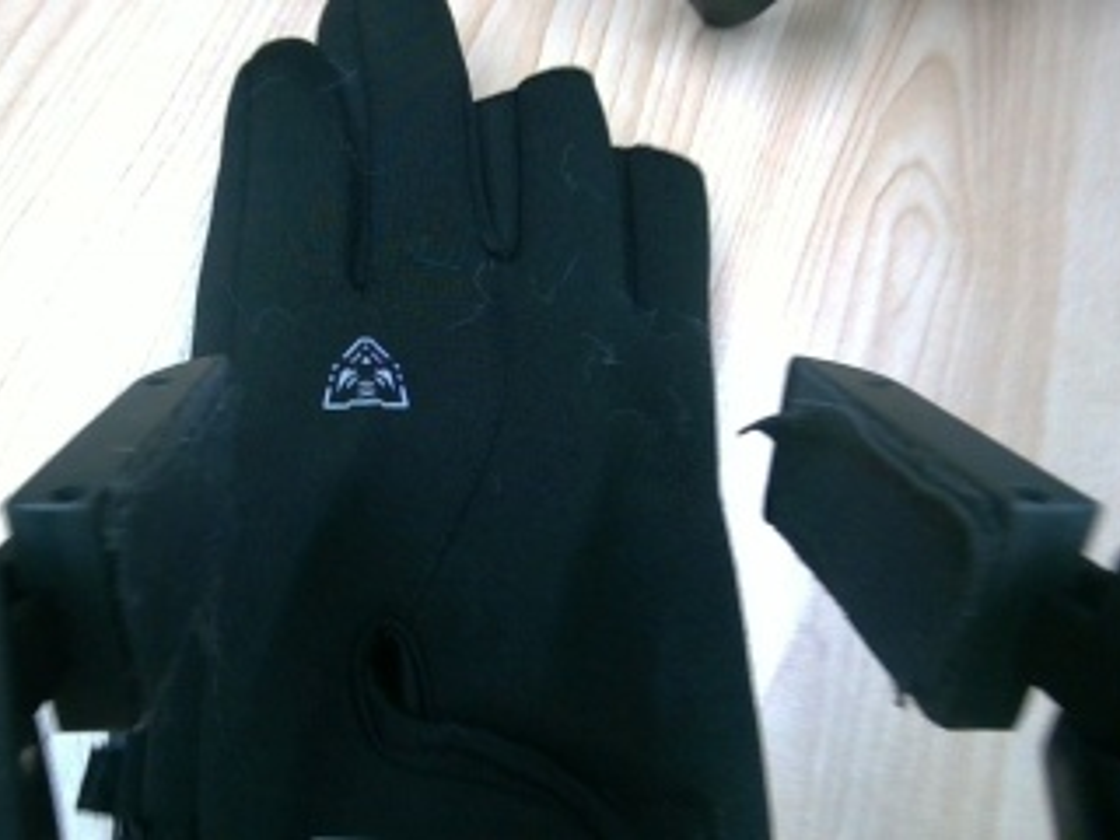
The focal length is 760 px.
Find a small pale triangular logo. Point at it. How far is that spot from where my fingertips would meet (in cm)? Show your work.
Where the fingertips would meet: at (523, 433), depth: about 11.2 cm
Small pale triangular logo: at (365, 379), depth: about 15.7 cm
Ahead = object depth - fingertip depth = 15.7 - 11.2 = 4.5 cm
Right of the fingertips: about -2.8 cm
Down from the fingertips: about -1.0 cm
Total distance = sqrt(ahead^2 + right^2 + down^2) = sqrt(4.5^2 + (-2.8)^2 + (-1.0)^2) = 5.4 cm
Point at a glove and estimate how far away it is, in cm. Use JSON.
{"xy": [432, 621], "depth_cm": 13.5}
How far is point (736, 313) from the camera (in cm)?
17.3
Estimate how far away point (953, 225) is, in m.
0.182
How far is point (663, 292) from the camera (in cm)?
16.7
